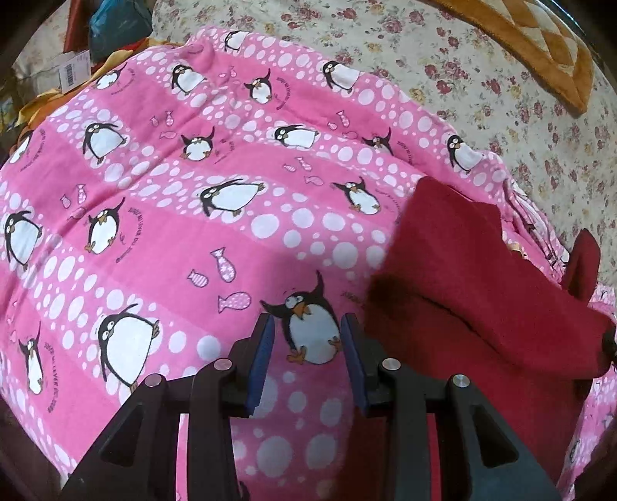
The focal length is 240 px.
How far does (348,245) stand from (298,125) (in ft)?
0.640

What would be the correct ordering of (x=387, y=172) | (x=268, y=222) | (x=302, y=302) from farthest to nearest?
(x=387, y=172), (x=268, y=222), (x=302, y=302)

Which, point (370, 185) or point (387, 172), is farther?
point (387, 172)

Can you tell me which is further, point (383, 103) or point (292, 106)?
point (292, 106)

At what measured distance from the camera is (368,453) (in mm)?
96

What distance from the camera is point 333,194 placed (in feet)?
0.699

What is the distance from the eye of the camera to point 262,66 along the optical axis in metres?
0.255

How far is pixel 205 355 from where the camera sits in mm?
112

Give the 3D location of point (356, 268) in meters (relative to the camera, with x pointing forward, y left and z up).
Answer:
(0.167, -0.034, -0.007)

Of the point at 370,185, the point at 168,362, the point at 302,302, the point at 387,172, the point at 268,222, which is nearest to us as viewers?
the point at 168,362

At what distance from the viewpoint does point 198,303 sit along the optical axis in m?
0.128

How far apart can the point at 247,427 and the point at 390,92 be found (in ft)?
1.173

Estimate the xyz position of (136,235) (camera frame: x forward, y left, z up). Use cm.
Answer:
(15.1, 13.5, 1.8)

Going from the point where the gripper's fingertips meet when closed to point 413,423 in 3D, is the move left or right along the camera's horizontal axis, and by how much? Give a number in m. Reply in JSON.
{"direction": "right", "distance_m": 0.029}

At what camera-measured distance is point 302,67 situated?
0.248 metres

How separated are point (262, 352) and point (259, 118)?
11.39 inches

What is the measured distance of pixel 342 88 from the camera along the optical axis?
252mm

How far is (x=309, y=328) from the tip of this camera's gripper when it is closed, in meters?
0.008

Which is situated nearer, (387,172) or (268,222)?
(268,222)

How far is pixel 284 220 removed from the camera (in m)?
0.177

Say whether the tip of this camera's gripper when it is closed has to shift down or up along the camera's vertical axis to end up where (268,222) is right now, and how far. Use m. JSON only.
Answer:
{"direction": "up", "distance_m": 0.061}

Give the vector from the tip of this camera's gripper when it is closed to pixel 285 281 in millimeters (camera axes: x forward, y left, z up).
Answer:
(20, 14, 20)

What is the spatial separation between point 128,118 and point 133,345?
0.806ft

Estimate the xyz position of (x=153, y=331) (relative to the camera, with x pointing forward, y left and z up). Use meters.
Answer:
(0.109, 0.088, -0.041)

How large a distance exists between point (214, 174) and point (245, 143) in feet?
0.235

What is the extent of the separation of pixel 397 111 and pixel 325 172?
0.452 feet

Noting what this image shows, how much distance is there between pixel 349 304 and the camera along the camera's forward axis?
0.489 ft
